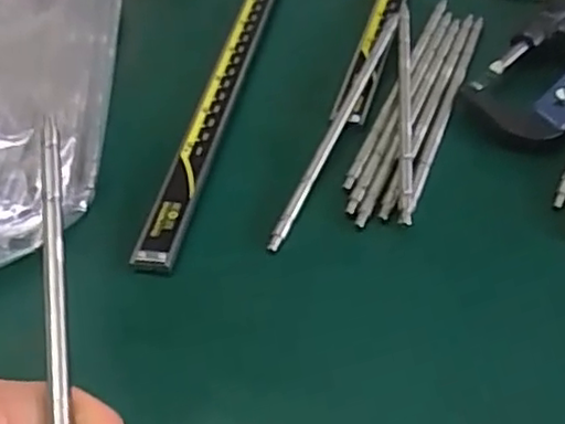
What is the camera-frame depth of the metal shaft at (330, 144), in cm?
32.8
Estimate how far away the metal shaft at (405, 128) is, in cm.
33.4
